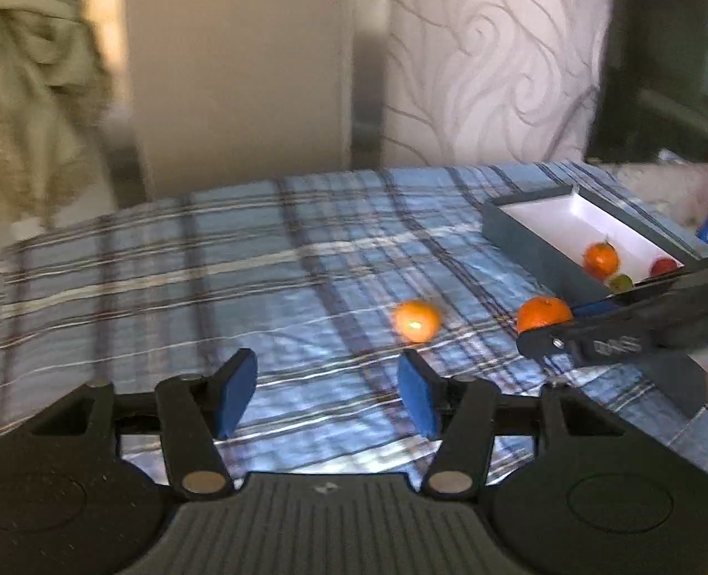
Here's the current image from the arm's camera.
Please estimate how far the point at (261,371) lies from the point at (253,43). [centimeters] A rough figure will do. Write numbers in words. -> Forty centimetres.
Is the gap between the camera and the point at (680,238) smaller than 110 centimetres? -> Yes.
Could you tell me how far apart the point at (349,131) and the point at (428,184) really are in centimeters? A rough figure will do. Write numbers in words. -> Fourteen centimetres.
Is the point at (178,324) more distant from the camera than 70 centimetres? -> No.
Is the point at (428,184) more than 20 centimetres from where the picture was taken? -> Yes.
